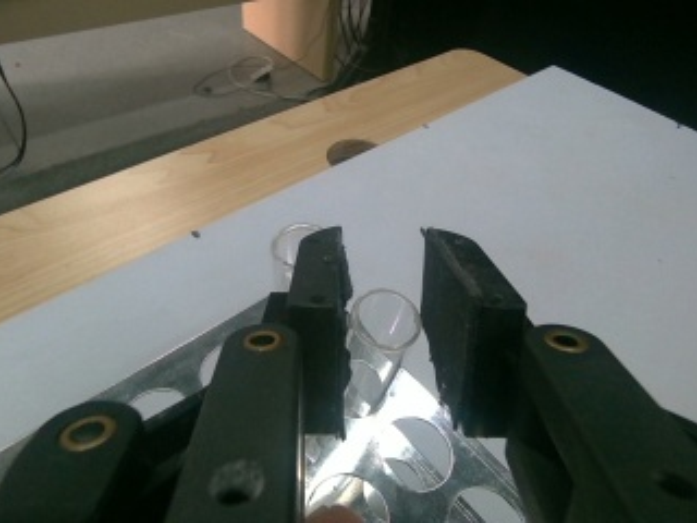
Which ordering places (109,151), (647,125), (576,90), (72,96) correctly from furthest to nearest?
(72,96) > (109,151) > (576,90) > (647,125)

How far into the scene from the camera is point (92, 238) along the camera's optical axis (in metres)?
0.278

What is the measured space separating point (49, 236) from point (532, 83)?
1.350 feet

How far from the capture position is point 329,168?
31.8 centimetres

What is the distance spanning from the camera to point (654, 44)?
0.910 meters

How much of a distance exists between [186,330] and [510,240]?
0.193 m

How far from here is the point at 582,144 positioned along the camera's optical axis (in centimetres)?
37.3

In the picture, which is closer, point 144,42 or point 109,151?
point 109,151

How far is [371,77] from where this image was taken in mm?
1369

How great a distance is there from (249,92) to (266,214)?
5.083 feet

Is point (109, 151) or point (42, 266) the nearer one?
point (42, 266)

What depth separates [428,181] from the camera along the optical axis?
32.0cm

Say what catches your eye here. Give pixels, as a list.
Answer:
- glass tube [382, 327]

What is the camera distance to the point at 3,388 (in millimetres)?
191

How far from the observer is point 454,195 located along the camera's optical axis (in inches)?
12.34

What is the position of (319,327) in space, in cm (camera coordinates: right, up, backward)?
(-0.5, -1.1, -7.8)

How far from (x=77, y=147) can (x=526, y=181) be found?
4.711 feet

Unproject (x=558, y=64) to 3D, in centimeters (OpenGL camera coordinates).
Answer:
(47.4, 44.6, -107.4)
